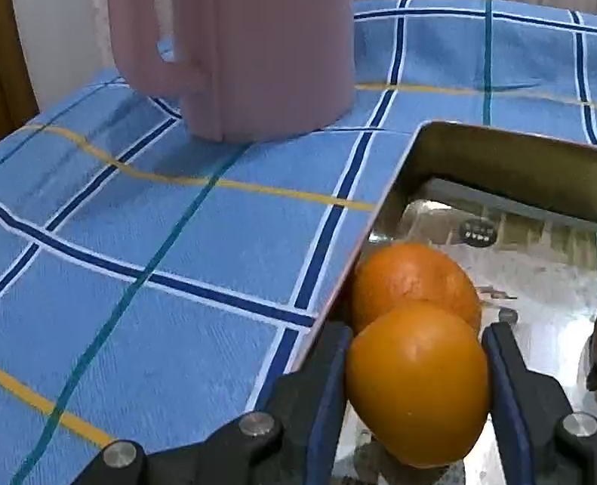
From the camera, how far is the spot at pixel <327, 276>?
Around 20.4cm.

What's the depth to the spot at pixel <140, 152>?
Depth: 30.5cm.

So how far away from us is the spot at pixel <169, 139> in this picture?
Looks like 31.9cm.

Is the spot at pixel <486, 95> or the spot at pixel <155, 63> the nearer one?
The spot at pixel <155, 63> is the nearer one.

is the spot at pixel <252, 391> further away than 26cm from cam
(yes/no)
No.

